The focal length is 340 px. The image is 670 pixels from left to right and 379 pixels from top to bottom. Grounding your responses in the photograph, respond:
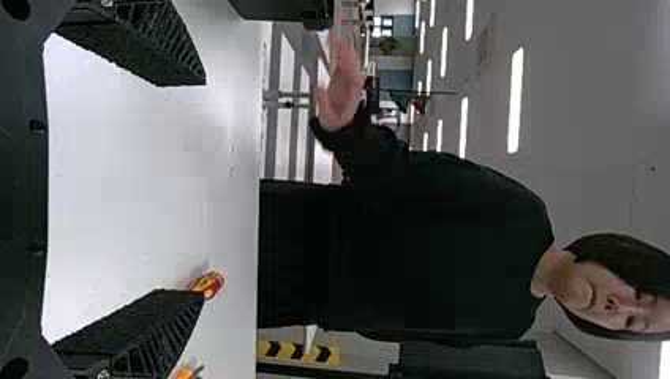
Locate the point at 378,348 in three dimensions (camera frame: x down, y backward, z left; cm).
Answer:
(122.6, -260.7, -33.1)

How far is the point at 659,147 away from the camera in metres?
2.098

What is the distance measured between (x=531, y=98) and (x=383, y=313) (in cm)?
398.1

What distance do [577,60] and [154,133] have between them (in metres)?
3.754

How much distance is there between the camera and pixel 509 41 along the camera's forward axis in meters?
4.635

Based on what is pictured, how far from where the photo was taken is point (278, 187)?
2.777ft

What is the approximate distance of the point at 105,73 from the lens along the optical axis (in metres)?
0.285

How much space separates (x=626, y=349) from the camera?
7.397 ft

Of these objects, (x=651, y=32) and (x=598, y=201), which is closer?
(x=651, y=32)

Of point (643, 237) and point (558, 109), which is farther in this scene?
point (558, 109)

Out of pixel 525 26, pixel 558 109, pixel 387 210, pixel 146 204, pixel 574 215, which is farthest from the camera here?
pixel 525 26

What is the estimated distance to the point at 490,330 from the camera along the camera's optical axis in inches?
31.40

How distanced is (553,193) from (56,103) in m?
3.819

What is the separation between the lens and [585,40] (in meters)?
2.955

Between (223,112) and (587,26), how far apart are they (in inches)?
143.18

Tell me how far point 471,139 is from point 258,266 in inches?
237.41

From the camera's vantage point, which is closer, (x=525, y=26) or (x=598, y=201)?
(x=598, y=201)

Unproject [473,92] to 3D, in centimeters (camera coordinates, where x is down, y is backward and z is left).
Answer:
(-172.5, -614.8, -248.7)

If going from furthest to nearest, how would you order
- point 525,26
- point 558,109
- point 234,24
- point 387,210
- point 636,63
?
1. point 525,26
2. point 558,109
3. point 636,63
4. point 387,210
5. point 234,24

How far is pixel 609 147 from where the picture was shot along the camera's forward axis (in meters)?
2.548

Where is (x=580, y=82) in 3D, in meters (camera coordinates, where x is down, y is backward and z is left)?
(-0.922, -2.972, -2.150)

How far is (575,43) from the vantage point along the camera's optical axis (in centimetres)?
309.3

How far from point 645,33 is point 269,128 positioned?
9.456 ft
